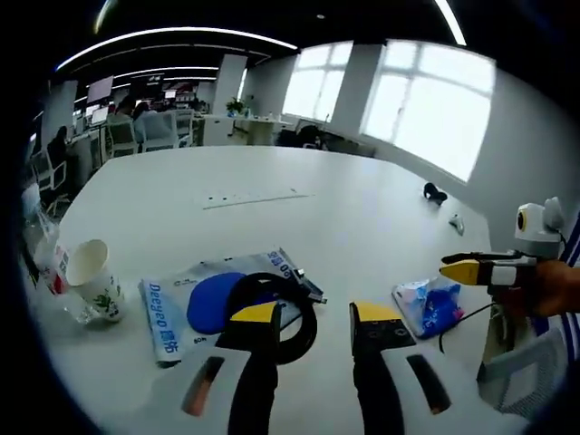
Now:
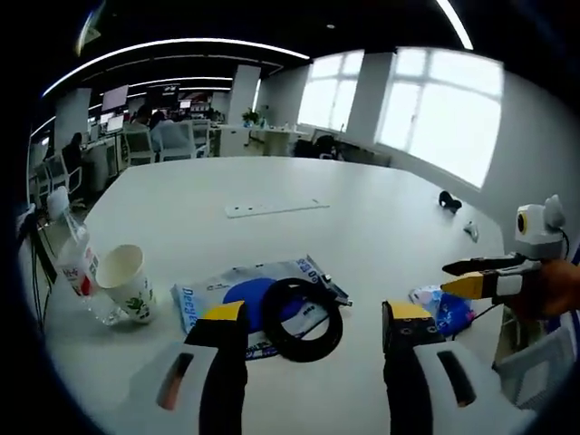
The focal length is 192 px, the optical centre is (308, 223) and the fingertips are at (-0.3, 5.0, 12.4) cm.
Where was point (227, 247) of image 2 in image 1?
[197, 240]
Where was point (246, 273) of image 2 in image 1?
[215, 267]
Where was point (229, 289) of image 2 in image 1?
[197, 284]
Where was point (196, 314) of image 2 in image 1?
[163, 311]
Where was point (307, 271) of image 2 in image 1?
[279, 265]
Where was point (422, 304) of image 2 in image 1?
[406, 302]
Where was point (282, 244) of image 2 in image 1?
[255, 235]
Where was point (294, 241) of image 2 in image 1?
[270, 233]
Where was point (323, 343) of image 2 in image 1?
[296, 343]
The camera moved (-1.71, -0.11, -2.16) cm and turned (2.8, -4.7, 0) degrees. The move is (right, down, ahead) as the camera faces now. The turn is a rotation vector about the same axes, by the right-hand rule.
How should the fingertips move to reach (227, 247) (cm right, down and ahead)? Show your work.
Match in image 1: (197, 240)
Lens distortion: too large to triangulate
Estimated depth ≈ 31.8 cm
Right of the camera ≈ -14.6 cm
Down from the camera ≈ 4.3 cm
Offset = (right, down, depth) - fingertips = (-14.6, 4.3, 31.8) - (-0.3, 5.0, 12.4) = (-14.3, -0.7, 19.4) cm
Between the fingers? no
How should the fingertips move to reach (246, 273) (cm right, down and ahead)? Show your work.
Match in image 1: (215, 267)
Lens distortion: too large to triangulate
Estimated depth ≈ 26.2 cm
Right of the camera ≈ -9.0 cm
Down from the camera ≈ 7.2 cm
Offset = (right, down, depth) - fingertips = (-9.0, 7.2, 26.2) - (-0.3, 5.0, 12.4) = (-8.7, 2.2, 13.8) cm
Between the fingers? no
